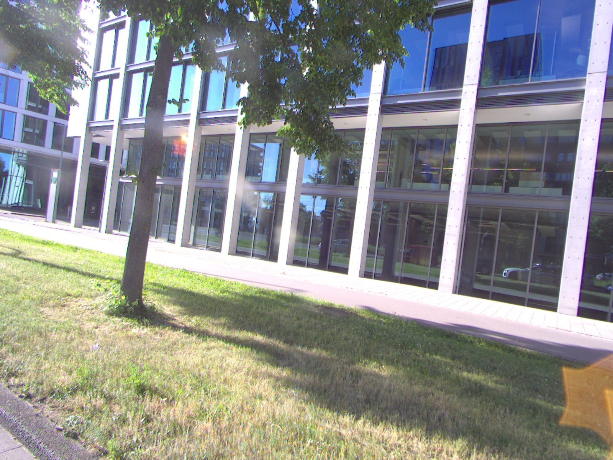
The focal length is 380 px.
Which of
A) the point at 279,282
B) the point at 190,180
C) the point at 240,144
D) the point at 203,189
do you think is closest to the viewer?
the point at 279,282

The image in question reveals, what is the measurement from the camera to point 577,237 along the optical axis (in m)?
11.1

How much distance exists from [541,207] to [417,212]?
2657cm

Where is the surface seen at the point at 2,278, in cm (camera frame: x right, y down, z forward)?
(-528, 83, 693)

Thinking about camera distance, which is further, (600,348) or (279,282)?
(279,282)

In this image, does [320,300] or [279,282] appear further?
[279,282]

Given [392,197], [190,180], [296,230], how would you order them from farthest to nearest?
[190,180], [296,230], [392,197]

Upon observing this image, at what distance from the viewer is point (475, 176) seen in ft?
53.5

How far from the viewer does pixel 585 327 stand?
9.37 metres

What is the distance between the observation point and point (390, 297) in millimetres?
11130

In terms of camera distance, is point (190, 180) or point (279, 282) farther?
point (190, 180)

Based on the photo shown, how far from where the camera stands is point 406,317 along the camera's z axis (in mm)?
8445

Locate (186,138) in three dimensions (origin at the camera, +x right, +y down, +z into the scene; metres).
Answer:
(-7.83, -5.75, 25.50)

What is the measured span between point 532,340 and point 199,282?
25.5 feet

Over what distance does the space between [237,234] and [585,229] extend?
15028 millimetres

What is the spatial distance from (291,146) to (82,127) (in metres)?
27.4

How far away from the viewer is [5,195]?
45.9m

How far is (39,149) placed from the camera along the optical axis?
143 feet

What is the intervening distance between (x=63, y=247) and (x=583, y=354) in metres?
16.3

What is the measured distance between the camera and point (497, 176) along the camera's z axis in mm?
25423

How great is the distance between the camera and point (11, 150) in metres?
43.5

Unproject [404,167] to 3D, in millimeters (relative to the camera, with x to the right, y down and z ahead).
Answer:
(4782, -2949, 18297)

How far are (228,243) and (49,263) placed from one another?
10658 millimetres
